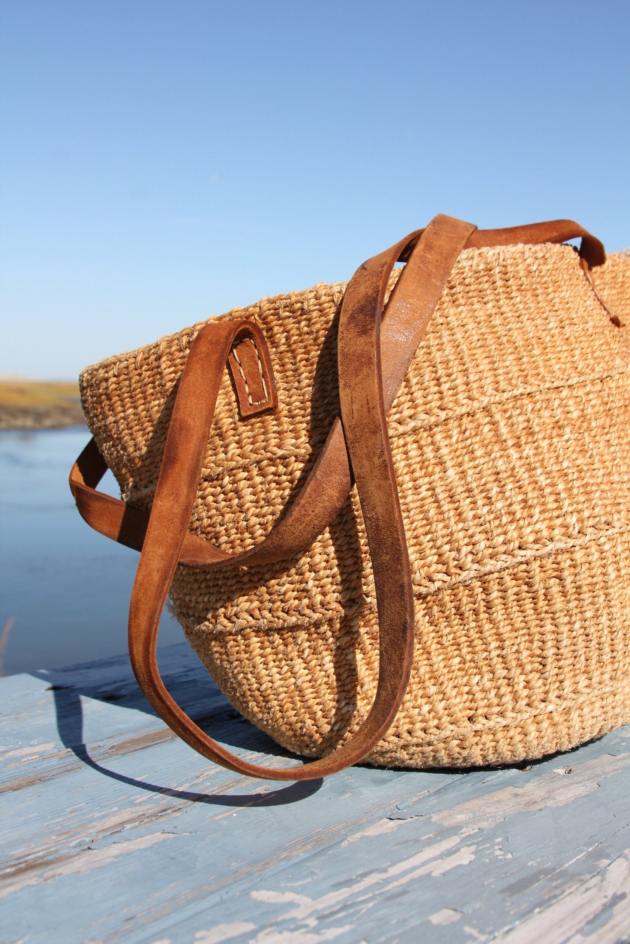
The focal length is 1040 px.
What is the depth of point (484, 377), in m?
0.593
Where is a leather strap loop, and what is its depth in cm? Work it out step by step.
Pixel: (324, 483)
Endpoints: (169, 725), (441, 215)
Apparent span = sqrt((441 - 169)**2 + (725 - 215)**2) = 578 px
Physical span ~ 32.0 cm
Distance = focal length * physical span / apparent span = 1040 * 32.0 / 578 = 57.6 cm
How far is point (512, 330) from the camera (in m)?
0.607
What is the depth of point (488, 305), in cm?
60.7
